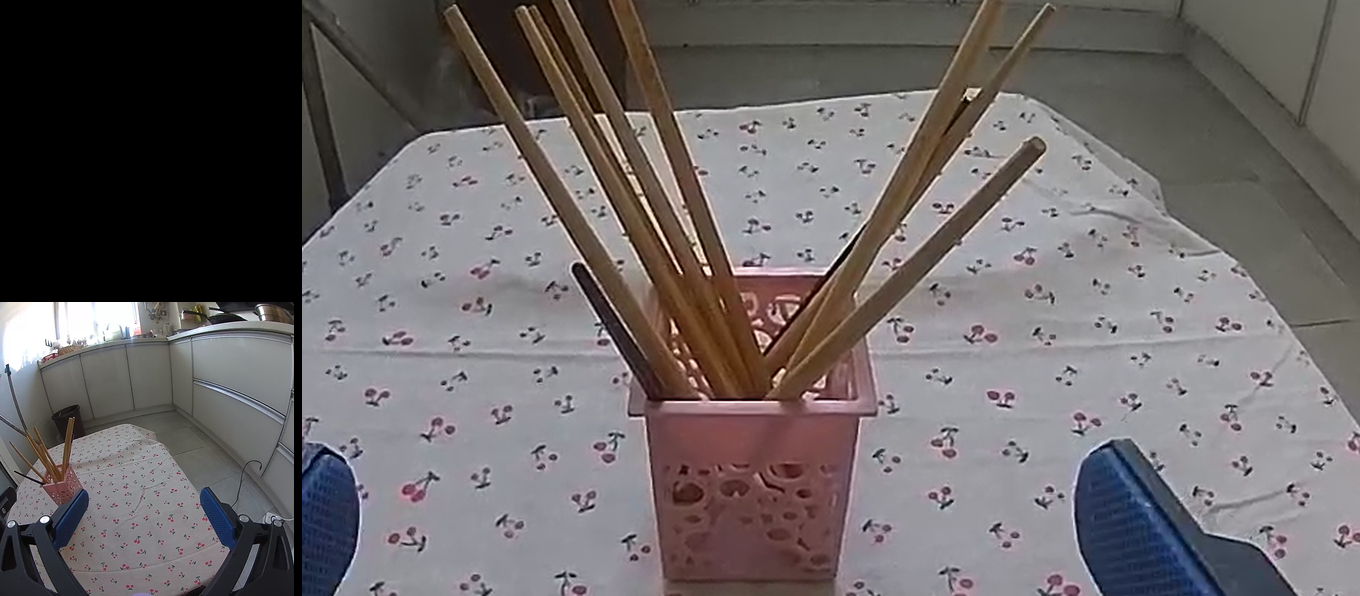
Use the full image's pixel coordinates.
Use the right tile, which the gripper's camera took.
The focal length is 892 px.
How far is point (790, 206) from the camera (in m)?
0.534
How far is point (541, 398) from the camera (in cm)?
41.1
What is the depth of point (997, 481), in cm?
36.4
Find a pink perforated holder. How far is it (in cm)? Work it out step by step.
Position in the image: (755, 487)
Edges: (654, 498), (855, 459)
Span in the image = sqrt((855 - 654)^2 + (498 - 459)^2) = 205 px
Real span: about 7.0 cm
Depth = focal length * real span / span in the image = 892 * 7.0 / 205 = 30.5 cm
